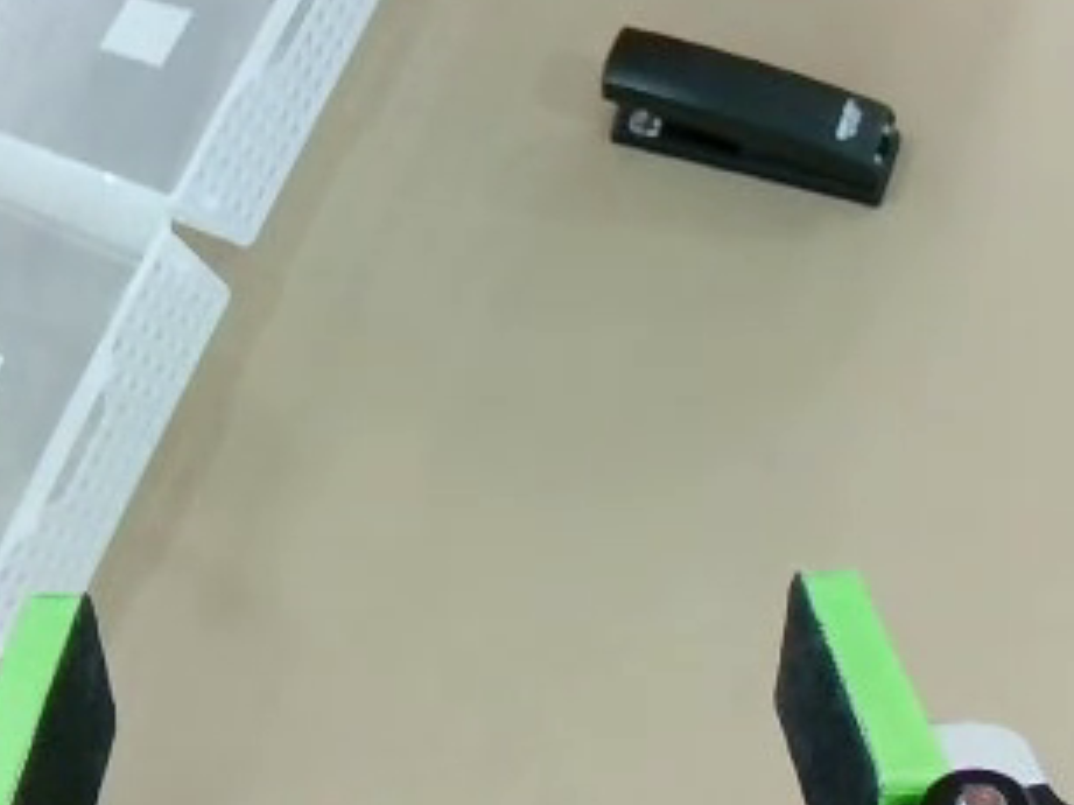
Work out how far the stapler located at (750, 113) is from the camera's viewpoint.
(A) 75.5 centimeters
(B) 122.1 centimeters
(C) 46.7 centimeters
C
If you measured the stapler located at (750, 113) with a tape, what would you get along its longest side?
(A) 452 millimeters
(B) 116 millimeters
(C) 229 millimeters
B
